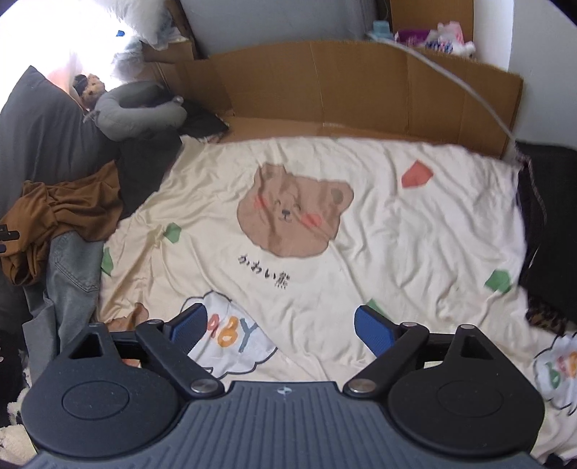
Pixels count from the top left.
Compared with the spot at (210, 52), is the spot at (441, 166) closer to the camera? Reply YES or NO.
YES
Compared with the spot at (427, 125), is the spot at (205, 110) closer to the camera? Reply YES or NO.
NO
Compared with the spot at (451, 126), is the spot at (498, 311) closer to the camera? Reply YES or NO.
YES
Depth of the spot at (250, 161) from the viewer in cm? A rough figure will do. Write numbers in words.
Fifty-seven centimetres
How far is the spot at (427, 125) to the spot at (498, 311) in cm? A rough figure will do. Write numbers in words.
Forty-one centimetres
